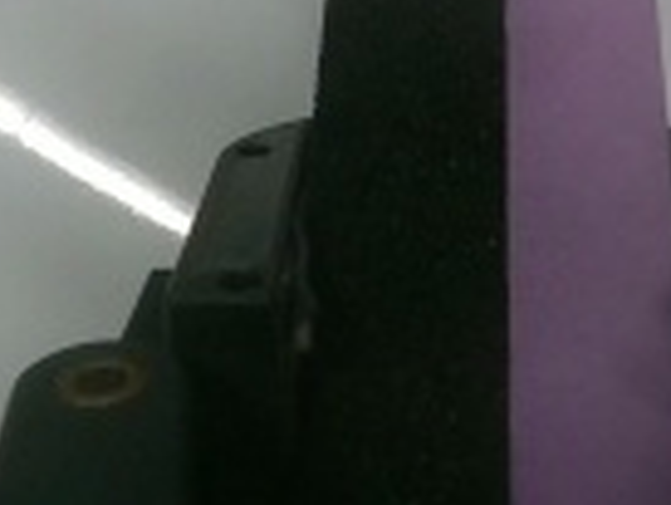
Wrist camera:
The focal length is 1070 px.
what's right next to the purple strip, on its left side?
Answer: a wide black strip
The surface at 325,296 from the surface at 31,95, distance? Round it.
Answer: Close to 7 cm.
Find the distance between the surface at 71,286 and the point at 502,12. Round it.
Answer: About 6 cm apart.
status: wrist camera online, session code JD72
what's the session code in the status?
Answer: the session code is JD72.
Which is farther out, the point at 502,12 or the surface at 31,95?
Answer: The surface at 31,95 is further away.
State how much farther from the camera the surface at 134,208 is than the surface at 374,125. Round it.
Answer: I'd say 4 cm.
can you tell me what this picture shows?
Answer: it's a blurry close-up of dark gripper-like parts beside a black and purple object, with a bright line of light across a grey background.
